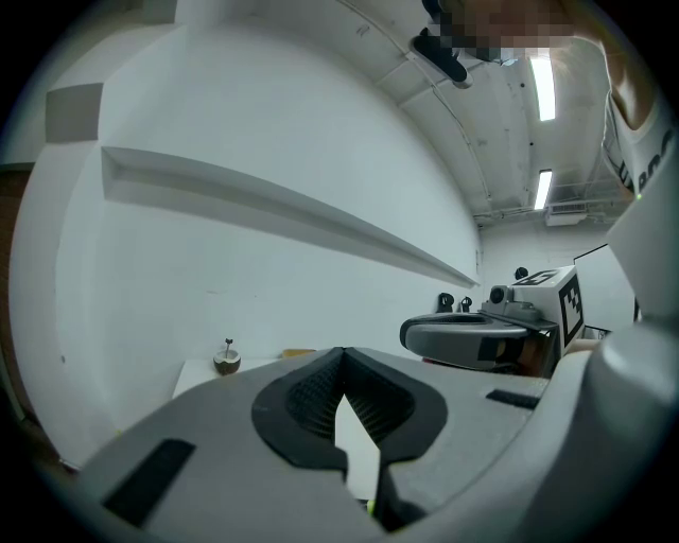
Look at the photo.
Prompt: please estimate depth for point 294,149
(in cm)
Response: ~62 cm.

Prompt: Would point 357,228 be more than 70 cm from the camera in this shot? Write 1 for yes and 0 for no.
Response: 1

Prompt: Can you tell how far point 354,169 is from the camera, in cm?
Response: ~84 cm.

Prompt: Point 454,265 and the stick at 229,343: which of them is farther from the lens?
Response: Point 454,265.

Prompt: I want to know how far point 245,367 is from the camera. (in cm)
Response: ~54 cm.

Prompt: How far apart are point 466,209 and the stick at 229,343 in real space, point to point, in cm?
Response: ~395 cm.

